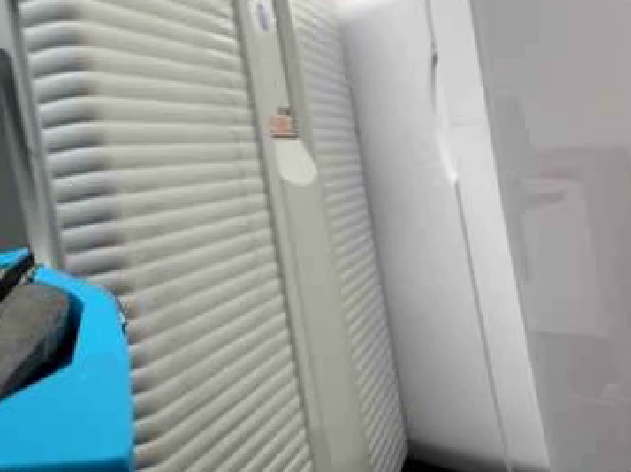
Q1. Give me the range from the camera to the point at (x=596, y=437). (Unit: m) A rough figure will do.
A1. 0.45m

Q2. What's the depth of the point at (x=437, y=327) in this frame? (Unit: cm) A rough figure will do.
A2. 48cm

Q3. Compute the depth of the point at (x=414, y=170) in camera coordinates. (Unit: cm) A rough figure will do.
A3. 47cm

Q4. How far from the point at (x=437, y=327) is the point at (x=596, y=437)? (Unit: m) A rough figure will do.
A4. 0.10m

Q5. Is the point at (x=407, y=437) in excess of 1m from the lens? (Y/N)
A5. N

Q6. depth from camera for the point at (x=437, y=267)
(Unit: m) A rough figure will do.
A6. 0.47m

